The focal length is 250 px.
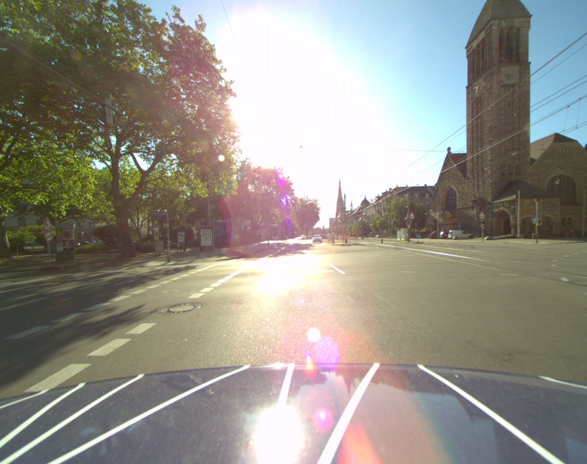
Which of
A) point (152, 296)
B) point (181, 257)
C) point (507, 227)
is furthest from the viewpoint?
point (507, 227)

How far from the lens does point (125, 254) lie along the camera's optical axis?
771 inches

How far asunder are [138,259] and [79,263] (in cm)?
361

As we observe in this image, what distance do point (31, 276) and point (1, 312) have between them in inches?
361

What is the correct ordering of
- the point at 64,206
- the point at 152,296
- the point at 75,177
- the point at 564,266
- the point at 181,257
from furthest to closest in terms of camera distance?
the point at 75,177
the point at 64,206
the point at 181,257
the point at 564,266
the point at 152,296

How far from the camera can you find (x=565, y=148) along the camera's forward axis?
49.2 m

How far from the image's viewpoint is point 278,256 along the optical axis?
65.5 feet

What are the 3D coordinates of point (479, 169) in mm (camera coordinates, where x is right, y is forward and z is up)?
(37940, 51790, 12730)

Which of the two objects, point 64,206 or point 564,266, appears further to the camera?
point 64,206

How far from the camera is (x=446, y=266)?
11567mm

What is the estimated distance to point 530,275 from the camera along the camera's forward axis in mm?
9088

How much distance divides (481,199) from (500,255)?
42634 millimetres

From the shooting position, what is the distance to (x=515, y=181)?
4636 cm

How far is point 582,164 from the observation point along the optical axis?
1927 inches

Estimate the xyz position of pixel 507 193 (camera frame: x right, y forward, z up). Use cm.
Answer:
(3883, 4604, 701)

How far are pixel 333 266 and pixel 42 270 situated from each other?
15.8 meters

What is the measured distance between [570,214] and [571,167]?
9.07m

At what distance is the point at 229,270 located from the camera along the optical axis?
11675 millimetres

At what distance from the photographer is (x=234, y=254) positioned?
22055 millimetres

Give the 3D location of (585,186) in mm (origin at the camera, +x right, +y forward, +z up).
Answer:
(56291, 48997, 8599)

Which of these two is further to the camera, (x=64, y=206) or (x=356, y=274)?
(x=64, y=206)

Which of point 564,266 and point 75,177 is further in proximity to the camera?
point 75,177

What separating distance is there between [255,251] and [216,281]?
17268mm
